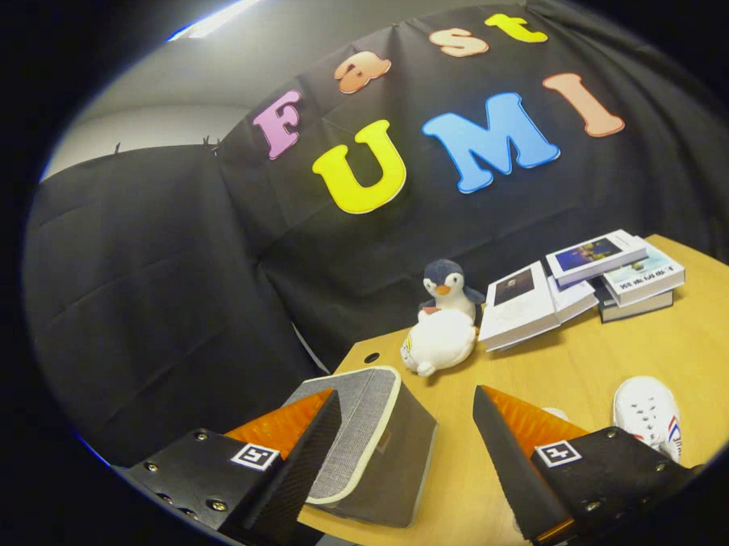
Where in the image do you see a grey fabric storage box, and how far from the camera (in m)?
(368, 440), 0.225 m

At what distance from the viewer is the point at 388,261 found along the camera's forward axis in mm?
927

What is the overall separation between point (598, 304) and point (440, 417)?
1.354ft

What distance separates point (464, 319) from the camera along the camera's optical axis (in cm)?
54.6

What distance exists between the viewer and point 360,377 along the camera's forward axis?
374 mm

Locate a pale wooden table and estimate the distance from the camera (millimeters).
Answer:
[610,366], 260 millimeters

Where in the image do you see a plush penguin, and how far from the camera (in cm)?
[443,322], 55.0 cm

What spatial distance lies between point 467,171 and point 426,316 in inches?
20.47

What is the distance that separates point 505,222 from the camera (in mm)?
720

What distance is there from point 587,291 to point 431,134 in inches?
26.93

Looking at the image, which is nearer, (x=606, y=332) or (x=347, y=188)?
(x=606, y=332)

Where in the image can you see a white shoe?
(649, 413)

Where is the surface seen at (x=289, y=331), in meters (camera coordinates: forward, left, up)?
(1.122, 0.339, -0.290)

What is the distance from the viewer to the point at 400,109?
730 millimetres

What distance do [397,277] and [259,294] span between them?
0.593 meters

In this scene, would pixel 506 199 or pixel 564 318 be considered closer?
pixel 564 318

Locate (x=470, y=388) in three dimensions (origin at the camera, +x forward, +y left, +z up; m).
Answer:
(0.435, -0.198, -0.257)

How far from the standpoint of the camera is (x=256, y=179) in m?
1.047

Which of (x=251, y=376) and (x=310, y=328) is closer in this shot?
(x=251, y=376)

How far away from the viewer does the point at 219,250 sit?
38.78 inches

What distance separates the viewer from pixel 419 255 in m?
0.874
